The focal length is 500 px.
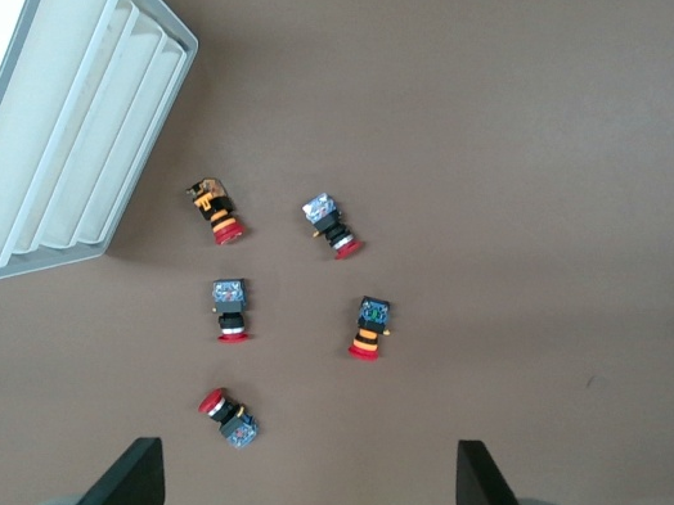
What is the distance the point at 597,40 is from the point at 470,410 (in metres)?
0.485

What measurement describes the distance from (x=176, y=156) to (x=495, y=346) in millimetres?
470

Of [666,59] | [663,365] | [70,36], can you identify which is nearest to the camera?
[70,36]

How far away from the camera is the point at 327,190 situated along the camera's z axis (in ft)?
2.044

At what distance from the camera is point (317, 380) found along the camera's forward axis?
2.129ft

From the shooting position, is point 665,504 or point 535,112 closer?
point 535,112

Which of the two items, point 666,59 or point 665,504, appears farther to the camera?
point 665,504

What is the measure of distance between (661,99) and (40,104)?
0.662 meters

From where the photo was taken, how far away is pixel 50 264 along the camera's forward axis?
0.509 meters

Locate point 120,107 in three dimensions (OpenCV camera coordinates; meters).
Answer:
(-0.224, -0.150, 0.523)

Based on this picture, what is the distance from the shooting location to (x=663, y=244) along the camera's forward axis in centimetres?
62.5

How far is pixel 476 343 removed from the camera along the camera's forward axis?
641 millimetres

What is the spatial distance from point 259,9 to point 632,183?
500 mm

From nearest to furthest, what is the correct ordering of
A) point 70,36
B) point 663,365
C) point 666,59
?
point 70,36 → point 666,59 → point 663,365

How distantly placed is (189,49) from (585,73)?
0.471m

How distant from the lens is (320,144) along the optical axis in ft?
2.024

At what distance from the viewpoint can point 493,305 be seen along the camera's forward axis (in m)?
0.636

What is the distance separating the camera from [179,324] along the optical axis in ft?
2.109

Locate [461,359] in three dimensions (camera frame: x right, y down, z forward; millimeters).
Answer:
(162, 140, 644)

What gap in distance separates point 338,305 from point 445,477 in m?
0.282

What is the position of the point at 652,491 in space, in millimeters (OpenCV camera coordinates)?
(436, 330, 661)

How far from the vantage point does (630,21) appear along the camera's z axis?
1.964ft
